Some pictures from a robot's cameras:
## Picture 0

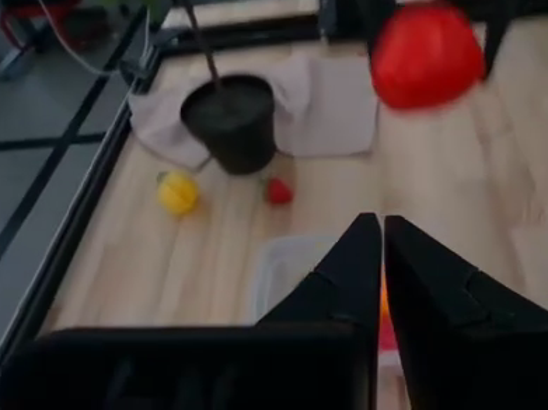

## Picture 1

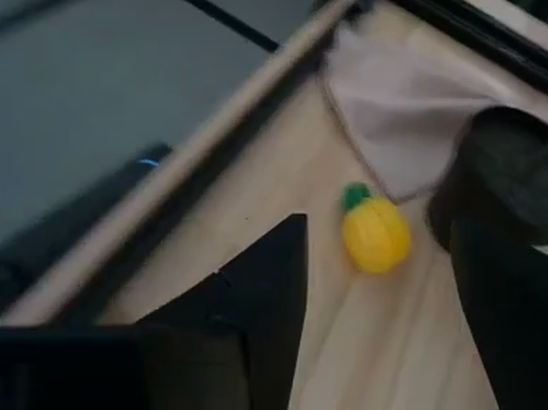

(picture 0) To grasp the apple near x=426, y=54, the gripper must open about 2.2 inches.
